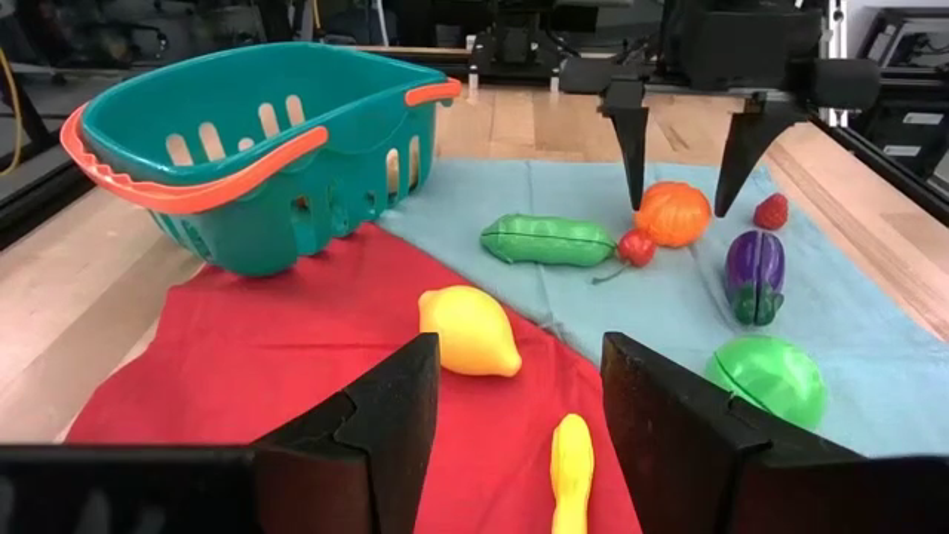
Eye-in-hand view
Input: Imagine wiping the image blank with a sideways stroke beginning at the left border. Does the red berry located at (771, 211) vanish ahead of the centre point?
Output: No
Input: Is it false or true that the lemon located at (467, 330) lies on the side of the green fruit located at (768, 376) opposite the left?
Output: False
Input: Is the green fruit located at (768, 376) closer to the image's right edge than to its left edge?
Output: Yes
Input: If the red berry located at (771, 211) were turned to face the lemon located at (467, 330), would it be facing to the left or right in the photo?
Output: Left
